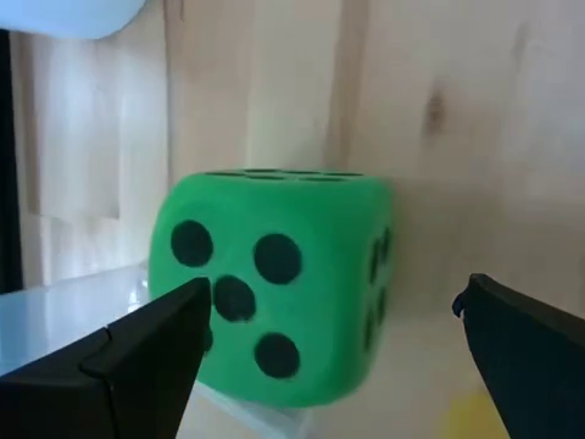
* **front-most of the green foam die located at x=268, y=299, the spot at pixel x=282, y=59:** the green foam die located at x=268, y=299
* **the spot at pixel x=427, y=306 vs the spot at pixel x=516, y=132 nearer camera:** the spot at pixel x=516, y=132
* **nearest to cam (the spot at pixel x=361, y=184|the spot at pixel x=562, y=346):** the spot at pixel x=562, y=346
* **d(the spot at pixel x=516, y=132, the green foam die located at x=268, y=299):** 0.121 metres
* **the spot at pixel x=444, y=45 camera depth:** 0.165 metres
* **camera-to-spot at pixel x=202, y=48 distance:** 0.209 metres
